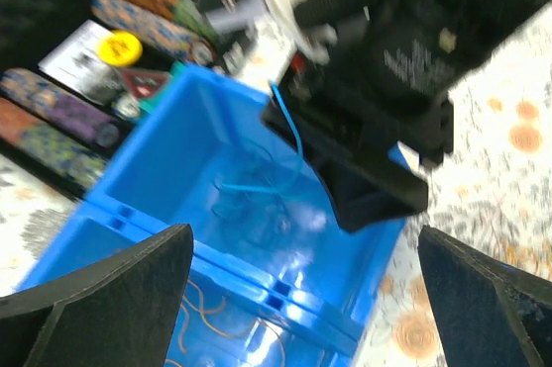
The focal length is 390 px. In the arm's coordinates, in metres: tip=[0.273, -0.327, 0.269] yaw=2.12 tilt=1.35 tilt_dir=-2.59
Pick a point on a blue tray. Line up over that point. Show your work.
Blue tray: pixel (91, 244)
Spot straight below the gripper: (309, 302)
Error right in the image ≈ -0.175 m
Error up in the image ≈ 0.048 m
Image right, in the arm's axes = (cos(yaw), sin(yaw)) = (cos(2.12), sin(2.12)) = (-0.522, 0.853)
Image up, in the arm's axes = (-sin(yaw), cos(yaw)) = (-0.853, -0.522)
Move = error right × image right + error up × image up = -0.175 × (-0.522, 0.853) + 0.048 × (-0.853, -0.522) = (0.050, -0.174) m
Goal = tip + move = (0.273, -0.327) + (0.050, -0.174) = (0.323, -0.501) m
Distance to move = √(0.050² + (-0.174)²) = 0.181 m
Lined up to begin with (within 0.02 m)? 0.181 ≥ 0.02, so no
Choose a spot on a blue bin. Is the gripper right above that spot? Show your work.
Blue bin: pixel (203, 142)
Spot straight below the gripper: (309, 302)
Error right in the image ≈ -0.115 m
Error up in the image ≈ 0.180 m
Image right, in the arm's axes = (cos(yaw), sin(yaw)) = (cos(2.12), sin(2.12)) = (-0.522, 0.853)
Image up, in the arm's axes = (-sin(yaw), cos(yaw)) = (-0.853, -0.522)
Move = error right × image right + error up × image up = -0.115 × (-0.522, 0.853) + 0.180 × (-0.853, -0.522) = (-0.094, -0.192) m
Goal = tip + move = (0.273, -0.327) + (-0.094, -0.192) = (0.179, -0.519) m
Distance to move = √((-0.094)² + (-0.192)²) = 0.214 m
Lined up (within 0.02 m)? 0.214 ≥ 0.02, so no
